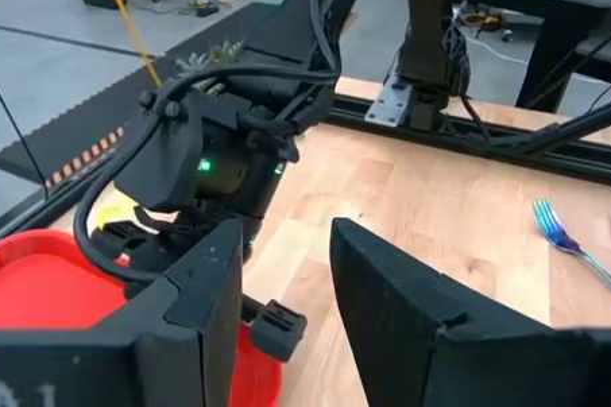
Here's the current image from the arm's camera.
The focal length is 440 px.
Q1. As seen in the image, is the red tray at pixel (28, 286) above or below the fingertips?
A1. Below.

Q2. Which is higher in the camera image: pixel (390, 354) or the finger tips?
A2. The finger tips.

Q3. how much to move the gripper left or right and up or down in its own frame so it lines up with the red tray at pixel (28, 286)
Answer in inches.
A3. 9.6 in to the left / 8.7 in down.

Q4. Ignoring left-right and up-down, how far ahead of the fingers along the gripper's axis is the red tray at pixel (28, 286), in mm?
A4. 296 mm.

